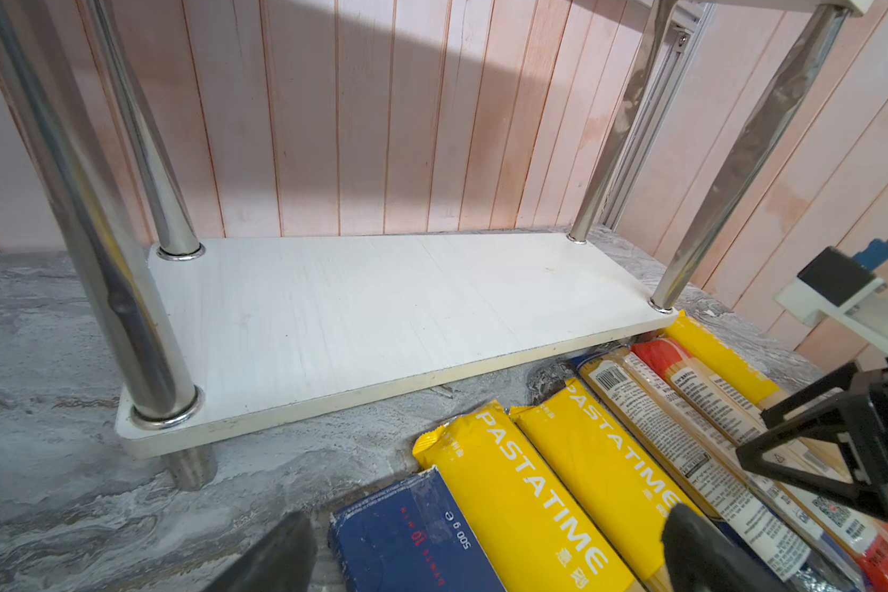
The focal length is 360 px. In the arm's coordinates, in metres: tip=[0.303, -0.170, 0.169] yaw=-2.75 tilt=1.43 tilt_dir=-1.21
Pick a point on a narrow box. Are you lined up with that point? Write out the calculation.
Narrow box: pixel (424, 558)
Going straight down, the gripper lands: below the image
Gap right in the image ≈ -0.008 m
Gap up in the image ≈ 0.043 m
Image right, in the arm's axes = (cos(yaw), sin(yaw)) = (cos(-2.75), sin(-2.75)) = (-0.924, -0.382)
Image up, in the arm's axes = (-sin(yaw), cos(yaw)) = (0.382, -0.924)
Move = gap right · image right + gap up · image up = -0.008 · (-0.924, -0.382) + 0.043 · (0.382, -0.924) = (0.024, -0.037) m
New position = tip + move = (0.303, -0.170) + (0.024, -0.037) = (0.327, -0.207) m
Length of the move = √(0.024² + (-0.037)²) = 0.044 m
Lined up (within 0.02 m)? 0.044 ≥ 0.02, so no
